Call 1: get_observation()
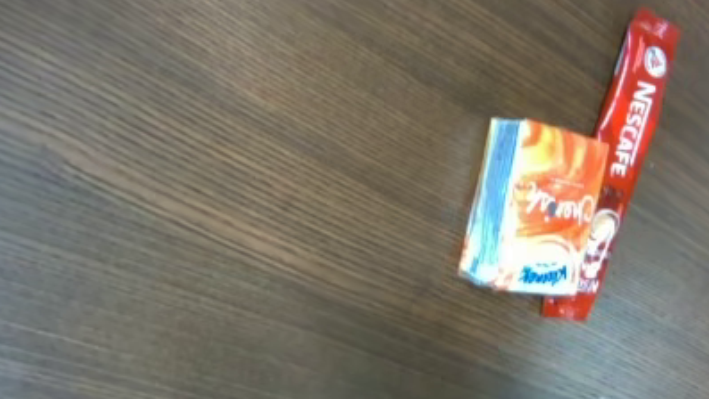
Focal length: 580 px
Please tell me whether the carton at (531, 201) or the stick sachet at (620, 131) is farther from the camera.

stick sachet

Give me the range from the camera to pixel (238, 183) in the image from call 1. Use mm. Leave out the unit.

235

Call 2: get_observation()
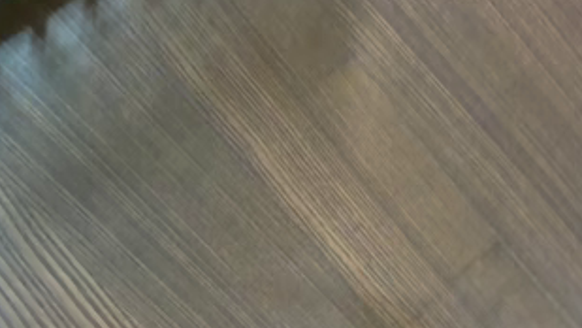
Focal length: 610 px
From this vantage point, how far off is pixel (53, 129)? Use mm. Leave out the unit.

355

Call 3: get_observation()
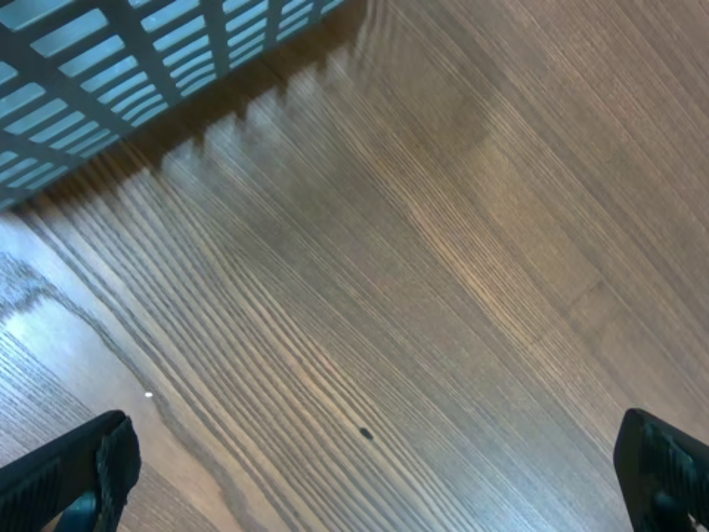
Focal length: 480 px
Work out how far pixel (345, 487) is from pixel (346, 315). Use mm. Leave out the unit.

139

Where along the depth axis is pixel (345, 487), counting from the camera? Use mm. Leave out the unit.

384

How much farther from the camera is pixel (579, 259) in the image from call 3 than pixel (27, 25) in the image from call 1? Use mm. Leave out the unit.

205

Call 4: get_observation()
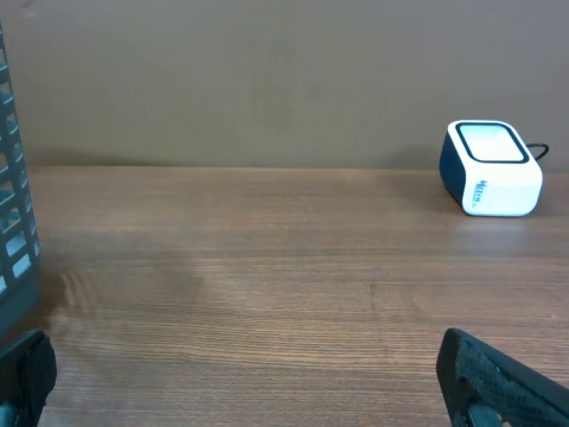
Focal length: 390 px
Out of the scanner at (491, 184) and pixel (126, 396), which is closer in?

pixel (126, 396)

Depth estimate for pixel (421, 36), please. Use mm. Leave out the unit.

548

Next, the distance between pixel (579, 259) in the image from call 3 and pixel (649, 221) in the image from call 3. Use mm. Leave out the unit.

79

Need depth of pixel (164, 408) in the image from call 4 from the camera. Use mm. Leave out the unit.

259

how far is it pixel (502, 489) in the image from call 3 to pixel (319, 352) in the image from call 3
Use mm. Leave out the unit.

200

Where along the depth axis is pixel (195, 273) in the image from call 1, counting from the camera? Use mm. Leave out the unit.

233

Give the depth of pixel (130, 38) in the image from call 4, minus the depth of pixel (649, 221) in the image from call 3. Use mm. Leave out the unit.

117

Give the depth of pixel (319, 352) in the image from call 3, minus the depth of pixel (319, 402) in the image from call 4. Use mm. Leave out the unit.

108

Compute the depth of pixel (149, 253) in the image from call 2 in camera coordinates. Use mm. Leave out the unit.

367

